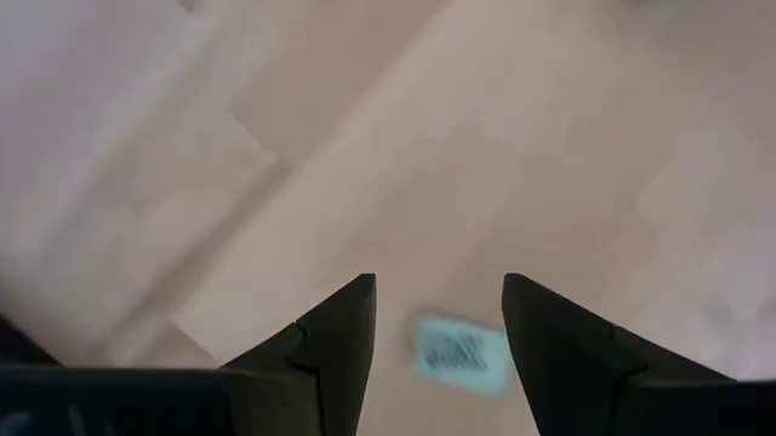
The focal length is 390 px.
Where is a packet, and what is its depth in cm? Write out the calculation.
Pixel: (461, 355)
Edge pixels: (414, 342), (506, 363)
Apparent size = √((506 - 414)² + (363 - 342)²) = 94 px
True size ≈ 5.3 cm
Distance = focal length · true size / apparent size = 390 · 5.3 / 94 = 22.0 cm
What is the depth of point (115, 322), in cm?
20.6
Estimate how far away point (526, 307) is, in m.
0.085
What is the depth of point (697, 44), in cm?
21.1
